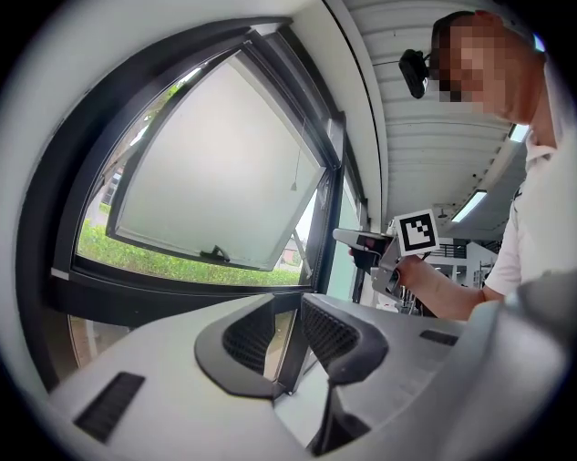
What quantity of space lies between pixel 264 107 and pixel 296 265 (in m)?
0.86

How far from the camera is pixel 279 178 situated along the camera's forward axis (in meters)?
0.69

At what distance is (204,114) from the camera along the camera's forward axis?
1.141 feet

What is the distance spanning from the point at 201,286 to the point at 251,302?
212mm

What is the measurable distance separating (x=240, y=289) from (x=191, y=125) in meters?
0.55

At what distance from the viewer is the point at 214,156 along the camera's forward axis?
1.446 feet

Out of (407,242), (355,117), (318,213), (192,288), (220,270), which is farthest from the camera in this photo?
(355,117)

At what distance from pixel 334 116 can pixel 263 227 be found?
125.2cm

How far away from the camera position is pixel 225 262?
1.957 ft

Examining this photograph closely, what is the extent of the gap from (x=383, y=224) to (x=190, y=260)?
172.02 inches

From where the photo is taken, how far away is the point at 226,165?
19.14 inches

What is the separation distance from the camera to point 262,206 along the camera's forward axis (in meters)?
0.68

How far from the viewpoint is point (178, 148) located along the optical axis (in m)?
0.34

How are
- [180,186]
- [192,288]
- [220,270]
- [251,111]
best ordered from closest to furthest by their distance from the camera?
[192,288] < [180,186] < [251,111] < [220,270]

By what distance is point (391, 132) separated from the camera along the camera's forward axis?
122.8cm

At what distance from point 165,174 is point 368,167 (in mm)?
2082

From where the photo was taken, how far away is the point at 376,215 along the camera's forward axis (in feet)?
9.40

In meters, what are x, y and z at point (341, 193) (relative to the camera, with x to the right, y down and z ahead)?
(0.332, -0.232, 0.817)

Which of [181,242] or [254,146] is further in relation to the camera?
[254,146]

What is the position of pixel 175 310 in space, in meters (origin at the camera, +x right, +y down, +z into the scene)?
(-0.210, 0.150, 0.192)

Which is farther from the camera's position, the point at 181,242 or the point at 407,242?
the point at 181,242

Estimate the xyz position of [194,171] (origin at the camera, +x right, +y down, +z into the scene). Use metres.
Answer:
(-0.336, -0.211, 0.414)

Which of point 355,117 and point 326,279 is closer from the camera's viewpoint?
point 326,279
